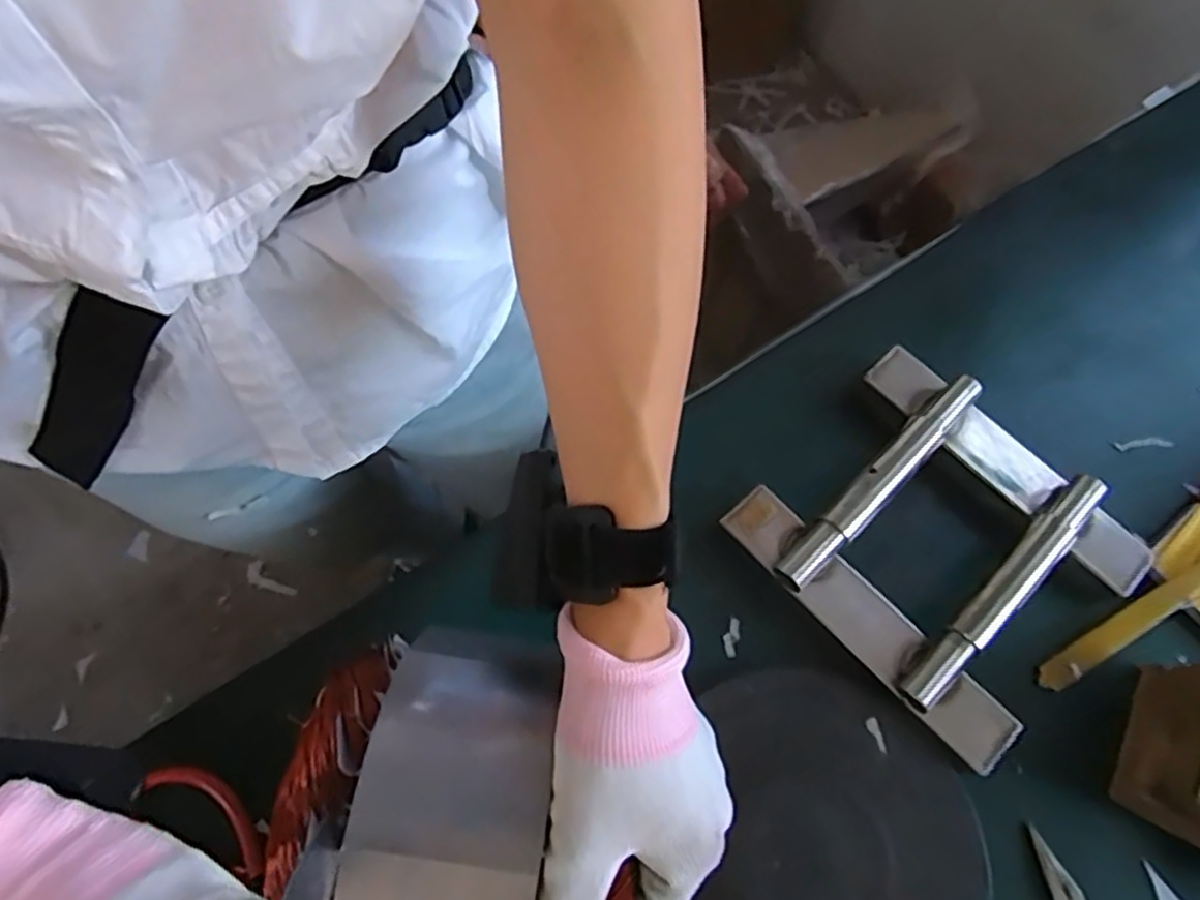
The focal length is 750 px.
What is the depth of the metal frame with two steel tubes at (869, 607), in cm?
44.8
